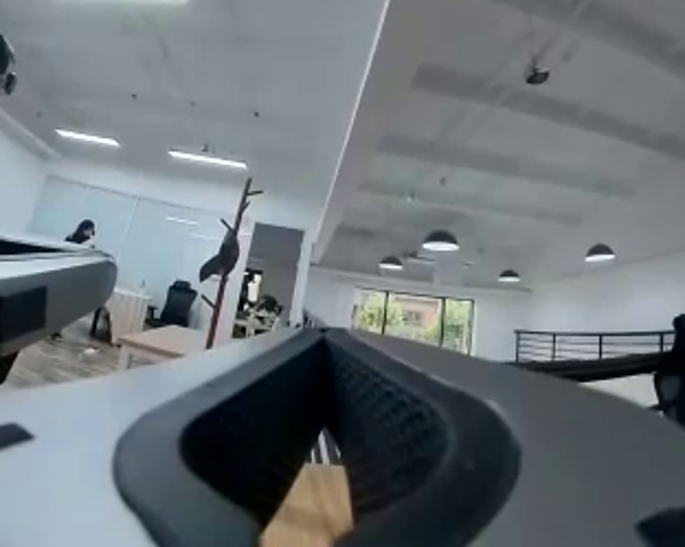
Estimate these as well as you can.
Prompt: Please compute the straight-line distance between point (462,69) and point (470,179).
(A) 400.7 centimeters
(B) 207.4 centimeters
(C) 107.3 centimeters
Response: (B) 207.4 centimeters

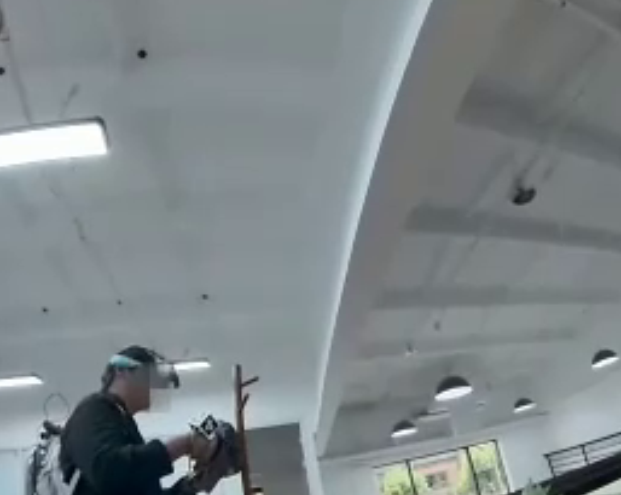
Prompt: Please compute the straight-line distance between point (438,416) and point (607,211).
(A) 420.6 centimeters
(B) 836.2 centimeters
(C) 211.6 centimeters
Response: (A) 420.6 centimeters

